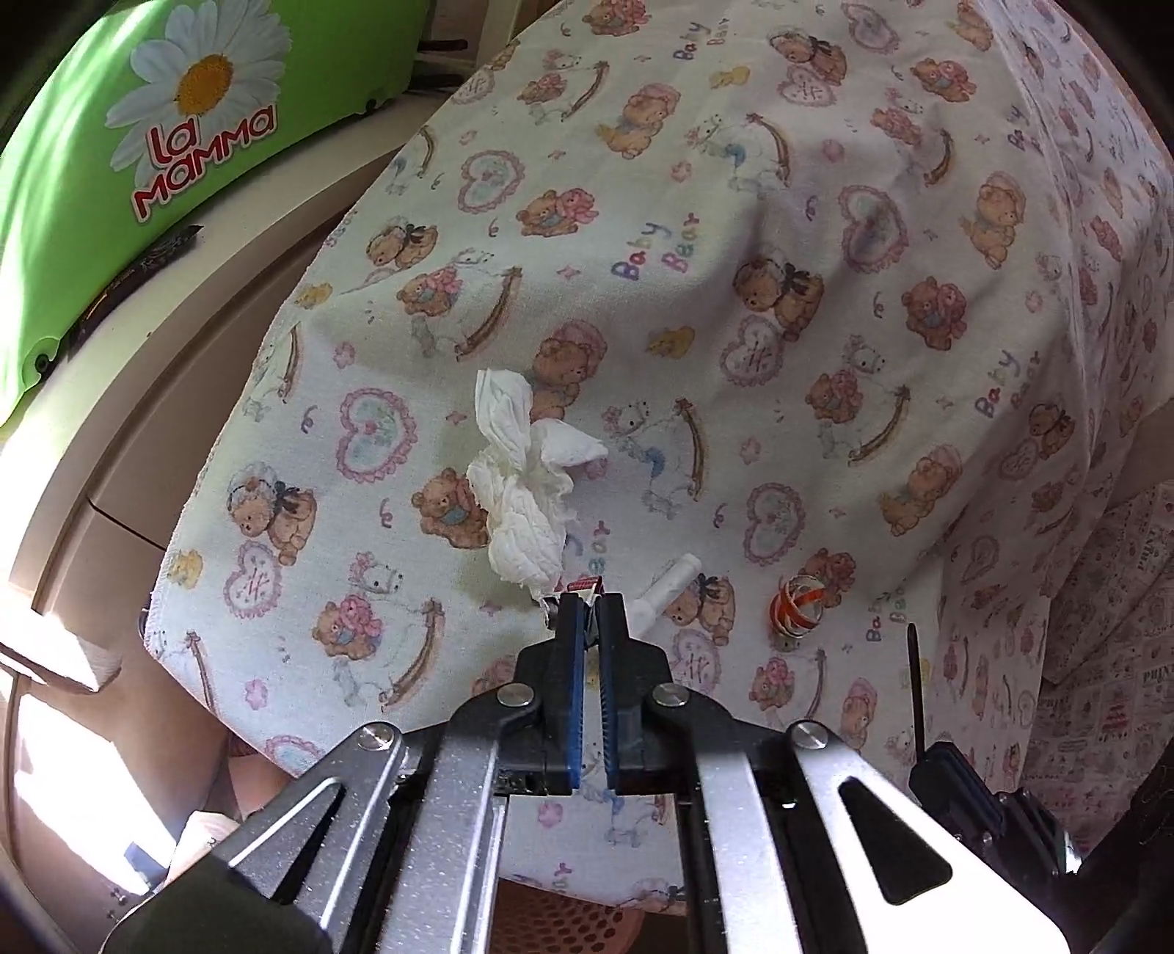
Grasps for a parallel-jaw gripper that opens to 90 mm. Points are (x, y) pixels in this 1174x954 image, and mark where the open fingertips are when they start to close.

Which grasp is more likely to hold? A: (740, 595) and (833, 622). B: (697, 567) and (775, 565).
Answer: A

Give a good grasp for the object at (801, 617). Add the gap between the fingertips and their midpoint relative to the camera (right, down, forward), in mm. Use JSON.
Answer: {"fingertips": [[740, 597], [836, 605]], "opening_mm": 59, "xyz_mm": [93, 50, 181]}

